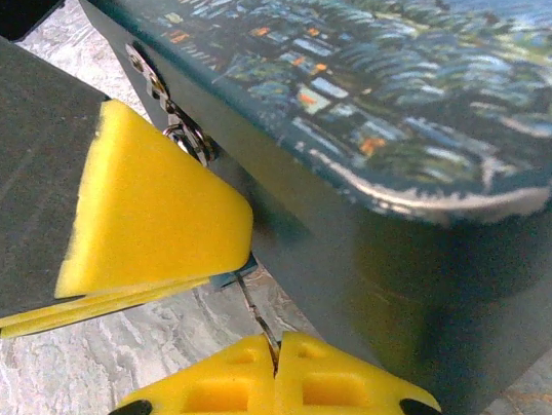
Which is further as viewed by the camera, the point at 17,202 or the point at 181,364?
the point at 181,364

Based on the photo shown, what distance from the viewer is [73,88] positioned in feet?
0.223

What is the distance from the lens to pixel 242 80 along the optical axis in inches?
2.58

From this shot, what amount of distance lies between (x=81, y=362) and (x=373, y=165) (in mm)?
193

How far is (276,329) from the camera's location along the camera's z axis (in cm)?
15.2

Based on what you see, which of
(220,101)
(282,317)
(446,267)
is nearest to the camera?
(446,267)

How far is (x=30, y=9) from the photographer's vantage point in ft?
0.399

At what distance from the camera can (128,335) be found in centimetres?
18.4

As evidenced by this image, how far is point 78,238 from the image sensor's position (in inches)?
2.46

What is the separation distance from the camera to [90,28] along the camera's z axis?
0.451 meters

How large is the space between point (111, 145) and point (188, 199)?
18mm

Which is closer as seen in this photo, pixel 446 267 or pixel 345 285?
pixel 446 267

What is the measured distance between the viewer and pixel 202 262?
0.079 m

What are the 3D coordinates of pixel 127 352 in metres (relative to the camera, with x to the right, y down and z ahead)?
(-0.067, 0.065, 0.179)

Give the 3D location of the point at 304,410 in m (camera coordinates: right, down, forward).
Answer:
(0.004, 0.031, 0.062)

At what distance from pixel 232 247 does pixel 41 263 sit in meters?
0.037
